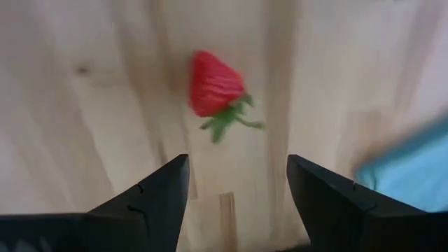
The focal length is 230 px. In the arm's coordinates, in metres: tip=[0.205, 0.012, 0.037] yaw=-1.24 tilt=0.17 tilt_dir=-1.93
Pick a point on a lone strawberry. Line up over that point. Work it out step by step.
Lone strawberry: pixel (215, 89)
Going straight down, the gripper lands at: (229, 121)
Gap right in the image ~ -0.011 m
Gap up in the image ~ 0.026 m
Image right, in the arm's axes = (cos(yaw), sin(yaw)) = (cos(-1.24), sin(-1.24)) = (0.325, -0.946)
Image up, in the arm's axes = (-sin(yaw), cos(yaw)) = (0.946, 0.325)
Move = gap right * image right + gap up * image up = -0.011 * (0.325, -0.946) + 0.026 * (0.946, 0.325) = (0.021, 0.019) m
New position = tip + move = (0.205, 0.012) + (0.021, 0.019) = (0.226, 0.031) m
Distance to move = sqrt(0.021**2 + 0.019**2) = 0.028 m
Lined up before the move (within 0.02 m)? 0.028 >= 0.02, so no
